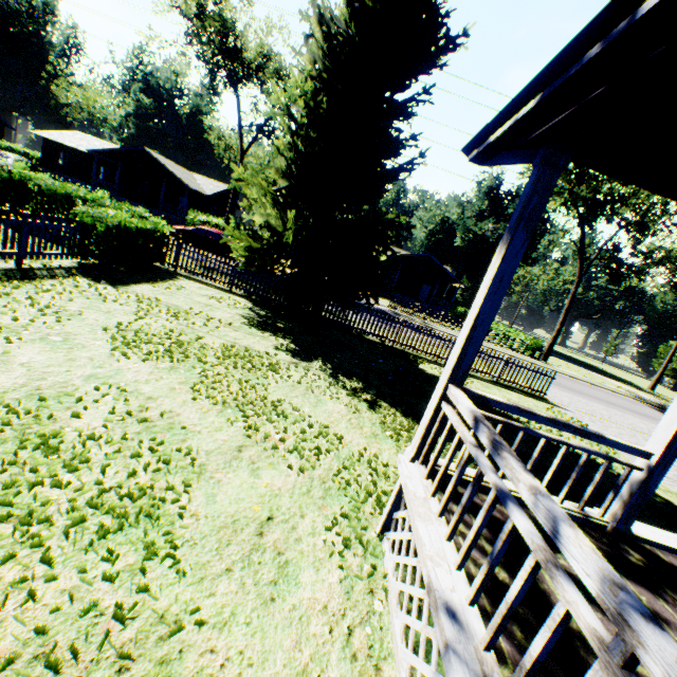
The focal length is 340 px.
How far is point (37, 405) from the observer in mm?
4207

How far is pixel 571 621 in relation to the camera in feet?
8.32

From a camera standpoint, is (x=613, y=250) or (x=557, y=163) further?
(x=613, y=250)

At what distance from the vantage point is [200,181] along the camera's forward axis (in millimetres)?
43344

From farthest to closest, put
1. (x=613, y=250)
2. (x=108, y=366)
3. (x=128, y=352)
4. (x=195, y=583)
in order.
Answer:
(x=613, y=250), (x=128, y=352), (x=108, y=366), (x=195, y=583)

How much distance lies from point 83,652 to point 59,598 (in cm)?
45

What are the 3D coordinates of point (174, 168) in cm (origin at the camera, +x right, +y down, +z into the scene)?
(-1824, -1882, 3753)

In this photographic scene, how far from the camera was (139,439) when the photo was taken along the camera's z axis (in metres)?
4.25

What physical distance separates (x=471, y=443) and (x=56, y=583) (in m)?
3.36

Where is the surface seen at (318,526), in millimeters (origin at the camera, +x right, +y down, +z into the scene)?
(-225, 2163, 3900)

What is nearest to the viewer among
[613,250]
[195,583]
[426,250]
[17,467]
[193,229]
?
[195,583]

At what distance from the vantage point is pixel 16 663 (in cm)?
207

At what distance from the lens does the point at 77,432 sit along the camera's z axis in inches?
158

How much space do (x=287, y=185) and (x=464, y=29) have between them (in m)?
7.95

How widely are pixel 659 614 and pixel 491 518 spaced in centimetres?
145

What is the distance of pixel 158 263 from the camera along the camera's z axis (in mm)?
14750

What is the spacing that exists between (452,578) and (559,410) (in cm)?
1436

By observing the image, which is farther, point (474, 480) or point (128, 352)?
point (128, 352)

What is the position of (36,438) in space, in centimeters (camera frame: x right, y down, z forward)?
(-333, 110, 373)

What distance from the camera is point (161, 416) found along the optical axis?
4828 mm

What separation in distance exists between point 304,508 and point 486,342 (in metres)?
30.3

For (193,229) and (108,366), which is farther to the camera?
(193,229)

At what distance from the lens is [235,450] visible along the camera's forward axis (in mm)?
4684
